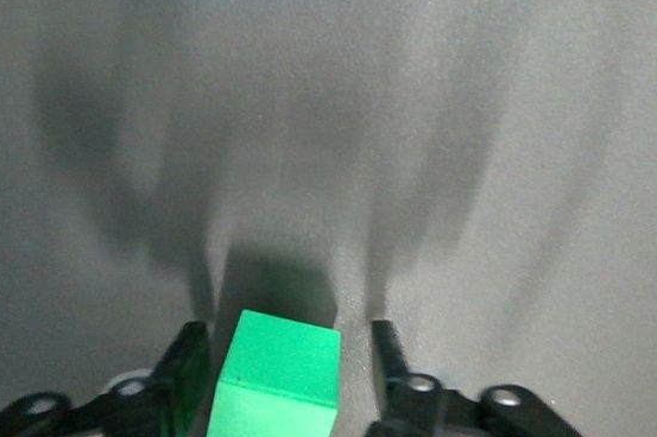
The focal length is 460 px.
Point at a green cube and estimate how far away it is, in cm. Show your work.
Pixel: (276, 398)
Edges: (218, 387), (336, 415)
Span in the image = sqrt((336 - 218)^2 + (415 - 387)^2) = 121 px
Real span ≈ 3.4 cm
Depth = focal length * real span / span in the image = 460 * 3.4 / 121 = 12.9 cm
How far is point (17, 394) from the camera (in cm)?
18.6
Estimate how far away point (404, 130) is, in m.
0.151
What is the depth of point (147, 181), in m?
0.158
